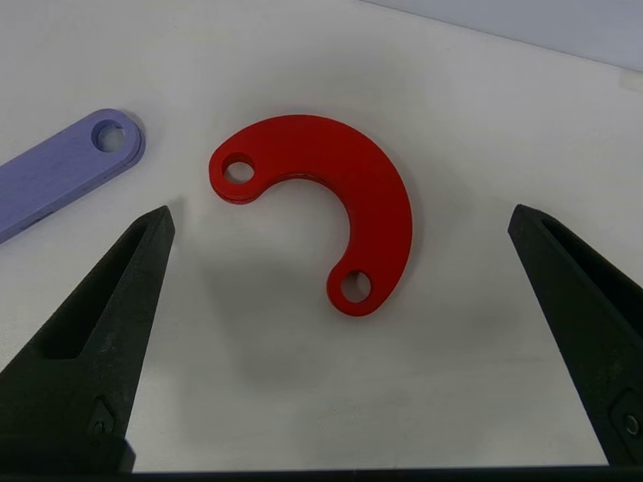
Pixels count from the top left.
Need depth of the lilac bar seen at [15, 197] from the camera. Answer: 0.128 m
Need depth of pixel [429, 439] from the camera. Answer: 0.134 m
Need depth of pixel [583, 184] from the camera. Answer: 0.148 m
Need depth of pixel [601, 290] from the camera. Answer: 0.090 m
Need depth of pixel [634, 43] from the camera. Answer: 0.144 m
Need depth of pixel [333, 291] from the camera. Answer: 0.131 m
